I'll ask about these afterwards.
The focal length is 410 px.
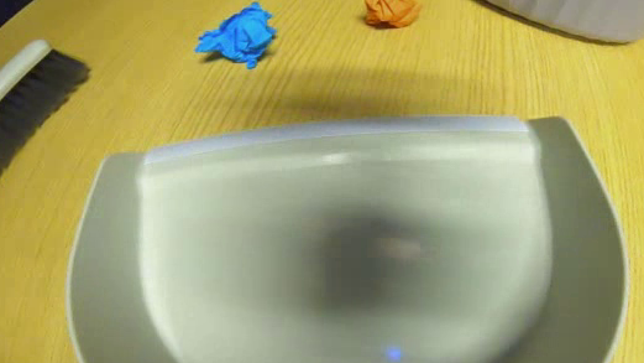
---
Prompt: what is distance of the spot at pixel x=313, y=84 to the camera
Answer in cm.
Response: 21.6 cm.

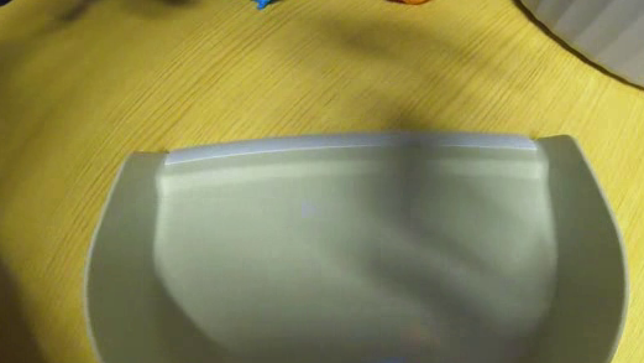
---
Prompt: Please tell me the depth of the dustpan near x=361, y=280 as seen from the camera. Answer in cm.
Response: 16.7 cm.

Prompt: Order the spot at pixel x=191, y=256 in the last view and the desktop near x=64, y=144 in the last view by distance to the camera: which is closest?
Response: The spot at pixel x=191, y=256 in the last view.

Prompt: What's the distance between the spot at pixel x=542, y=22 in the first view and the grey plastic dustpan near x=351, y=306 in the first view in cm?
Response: 25.1 cm.

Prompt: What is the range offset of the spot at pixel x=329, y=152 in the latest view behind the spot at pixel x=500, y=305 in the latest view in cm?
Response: 3.6 cm.

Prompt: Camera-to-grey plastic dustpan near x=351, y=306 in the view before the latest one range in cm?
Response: 14.2 cm.

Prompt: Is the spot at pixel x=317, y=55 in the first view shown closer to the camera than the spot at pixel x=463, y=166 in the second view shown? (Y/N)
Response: N.

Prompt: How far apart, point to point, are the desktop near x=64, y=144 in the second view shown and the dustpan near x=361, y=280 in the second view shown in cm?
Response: 22.8 cm.

